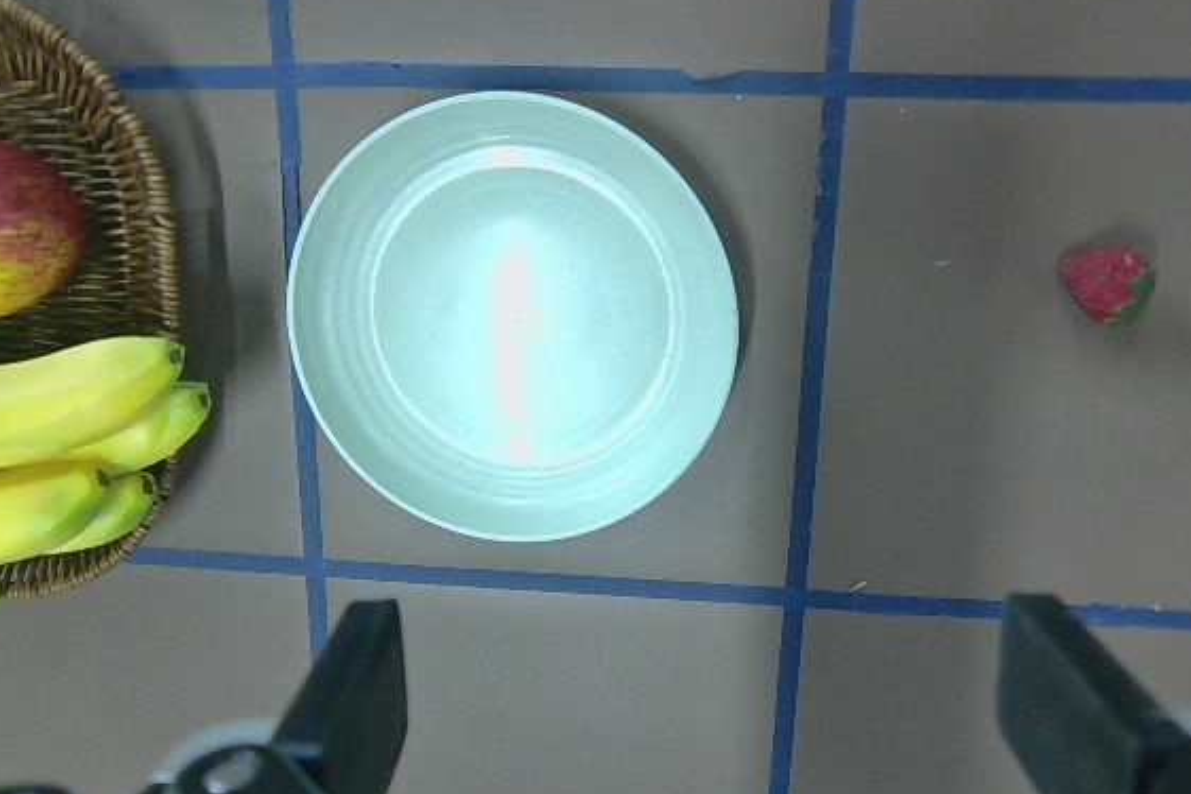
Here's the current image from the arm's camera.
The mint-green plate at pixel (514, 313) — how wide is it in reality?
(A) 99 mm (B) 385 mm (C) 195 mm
C
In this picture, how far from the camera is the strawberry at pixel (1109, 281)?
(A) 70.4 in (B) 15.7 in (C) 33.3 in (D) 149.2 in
B
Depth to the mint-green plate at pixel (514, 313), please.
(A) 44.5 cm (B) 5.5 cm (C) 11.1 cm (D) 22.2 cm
A
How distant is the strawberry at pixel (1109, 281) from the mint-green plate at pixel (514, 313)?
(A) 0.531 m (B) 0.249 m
B
